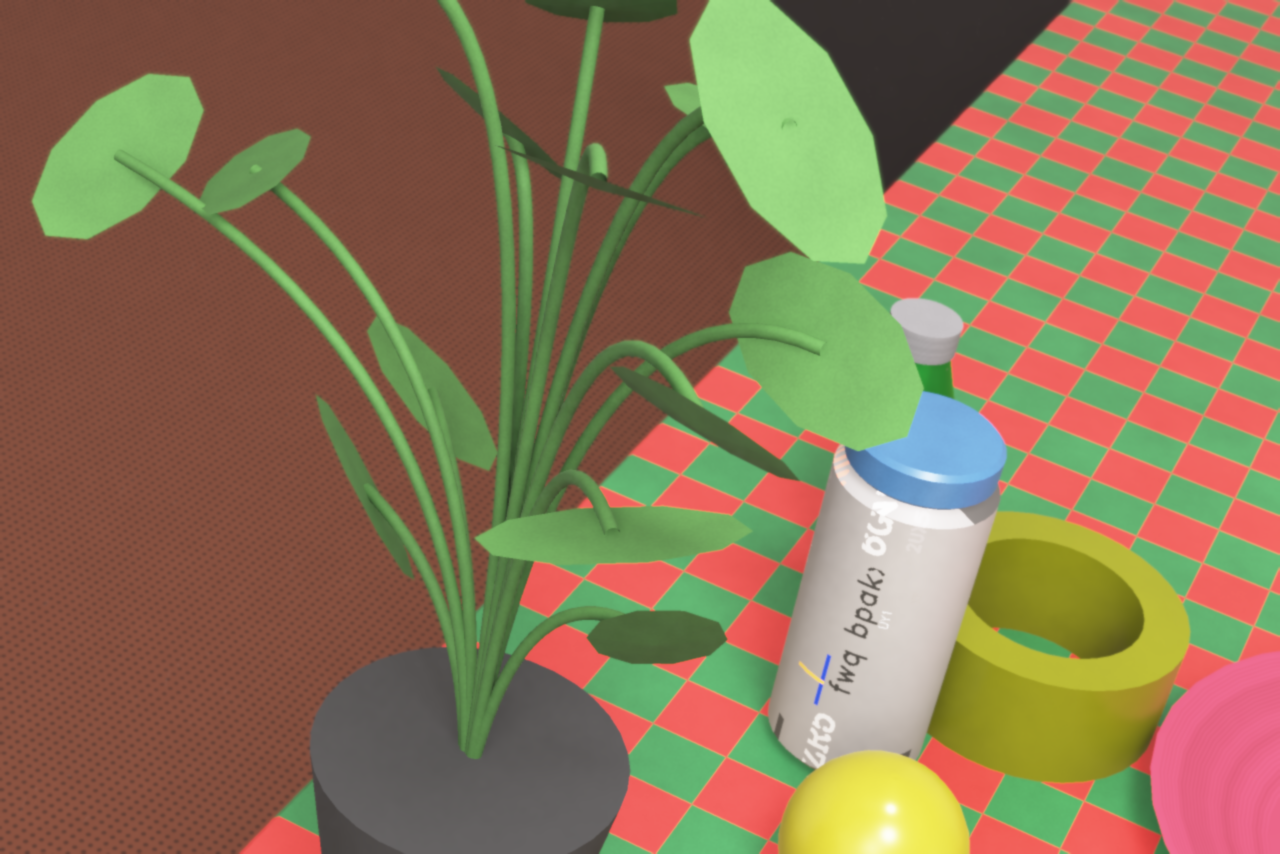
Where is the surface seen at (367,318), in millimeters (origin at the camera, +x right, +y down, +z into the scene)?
(-299, -119, 2497)

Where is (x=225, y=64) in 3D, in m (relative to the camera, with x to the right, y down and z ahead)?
(-0.536, -0.469, 2.944)

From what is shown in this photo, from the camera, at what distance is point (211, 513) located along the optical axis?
7.106ft

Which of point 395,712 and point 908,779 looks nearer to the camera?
point 395,712

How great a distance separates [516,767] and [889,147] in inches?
86.24

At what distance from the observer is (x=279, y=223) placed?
2.63m

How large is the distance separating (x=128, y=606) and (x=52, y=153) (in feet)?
4.51

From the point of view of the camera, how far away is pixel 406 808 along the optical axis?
691 millimetres

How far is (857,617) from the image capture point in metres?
0.82

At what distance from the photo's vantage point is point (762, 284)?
0.59 metres

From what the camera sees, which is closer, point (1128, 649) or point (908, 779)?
point (908, 779)

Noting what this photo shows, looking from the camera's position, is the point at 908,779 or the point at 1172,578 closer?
the point at 908,779

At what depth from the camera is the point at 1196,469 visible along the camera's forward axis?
1.10 metres

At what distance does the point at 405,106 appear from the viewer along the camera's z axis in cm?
293.2

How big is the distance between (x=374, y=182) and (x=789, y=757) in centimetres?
195.9

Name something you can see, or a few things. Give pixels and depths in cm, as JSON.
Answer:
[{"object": "jar", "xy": [887, 586], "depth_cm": 81.4}]

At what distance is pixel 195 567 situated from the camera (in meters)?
2.10

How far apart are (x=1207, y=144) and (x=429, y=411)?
2.839 ft
